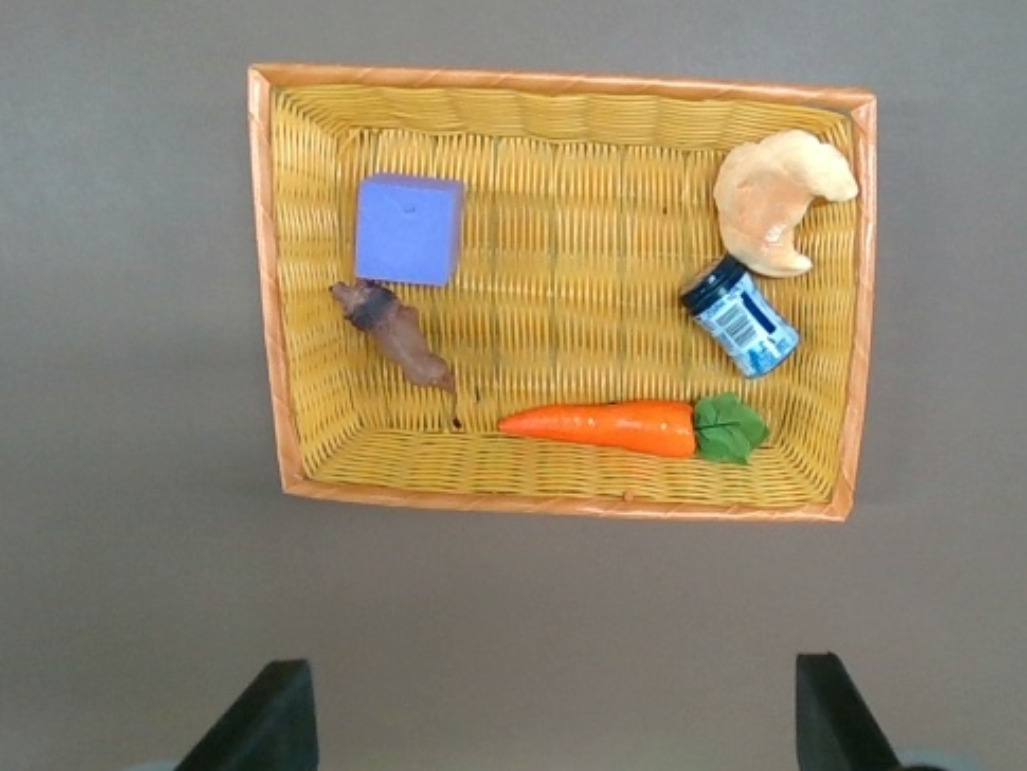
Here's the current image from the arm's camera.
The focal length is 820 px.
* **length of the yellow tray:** 39.3cm
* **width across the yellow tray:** 28.0cm
